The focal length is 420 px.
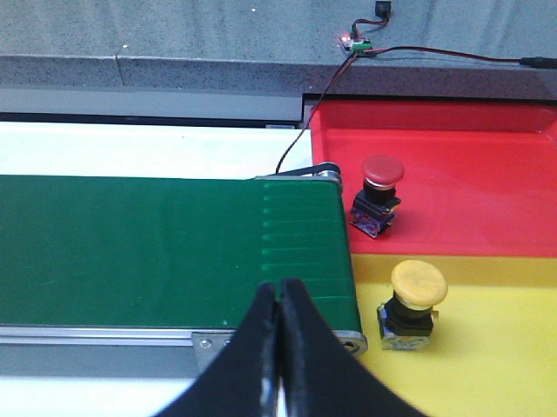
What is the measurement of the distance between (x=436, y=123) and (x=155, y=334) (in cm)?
43.6

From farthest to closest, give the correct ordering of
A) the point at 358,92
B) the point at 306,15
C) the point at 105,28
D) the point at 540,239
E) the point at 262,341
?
the point at 306,15
the point at 105,28
the point at 358,92
the point at 540,239
the point at 262,341

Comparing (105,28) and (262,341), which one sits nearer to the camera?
(262,341)

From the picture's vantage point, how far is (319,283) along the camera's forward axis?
0.30 meters

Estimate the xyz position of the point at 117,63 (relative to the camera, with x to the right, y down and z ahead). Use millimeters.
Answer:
(-193, -159, 504)

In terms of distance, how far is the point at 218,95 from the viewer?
545 millimetres

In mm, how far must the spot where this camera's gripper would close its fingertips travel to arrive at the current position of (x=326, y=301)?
182

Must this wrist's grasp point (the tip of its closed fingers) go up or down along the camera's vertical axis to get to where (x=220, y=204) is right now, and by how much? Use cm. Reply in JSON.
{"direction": "up", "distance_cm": 2.7}

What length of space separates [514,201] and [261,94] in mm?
317

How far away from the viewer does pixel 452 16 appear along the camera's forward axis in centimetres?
60.8

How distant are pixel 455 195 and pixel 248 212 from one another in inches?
9.86

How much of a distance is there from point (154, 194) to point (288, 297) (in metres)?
0.29

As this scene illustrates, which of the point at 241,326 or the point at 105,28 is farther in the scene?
the point at 105,28

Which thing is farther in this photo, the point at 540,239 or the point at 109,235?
the point at 540,239

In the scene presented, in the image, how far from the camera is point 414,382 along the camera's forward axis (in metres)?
0.32

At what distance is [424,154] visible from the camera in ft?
1.73

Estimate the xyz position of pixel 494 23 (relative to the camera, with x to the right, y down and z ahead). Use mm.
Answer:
(295, -244, 594)

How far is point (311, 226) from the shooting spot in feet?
1.13

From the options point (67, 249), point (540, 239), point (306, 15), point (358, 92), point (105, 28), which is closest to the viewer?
point (67, 249)

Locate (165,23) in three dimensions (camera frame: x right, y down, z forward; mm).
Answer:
(-154, -234, 573)

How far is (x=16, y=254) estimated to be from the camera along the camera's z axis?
31.9 cm

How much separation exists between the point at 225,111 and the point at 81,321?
34.9 centimetres

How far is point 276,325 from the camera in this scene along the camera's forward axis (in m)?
0.09

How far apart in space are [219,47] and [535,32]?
16.52 inches

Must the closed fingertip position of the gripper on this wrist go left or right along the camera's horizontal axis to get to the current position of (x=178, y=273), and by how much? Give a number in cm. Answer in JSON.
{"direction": "left", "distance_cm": 7.5}

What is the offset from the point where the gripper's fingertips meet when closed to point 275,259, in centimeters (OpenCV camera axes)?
(-0.5, 1.3, 20.2)

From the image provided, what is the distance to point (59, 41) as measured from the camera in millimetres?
528
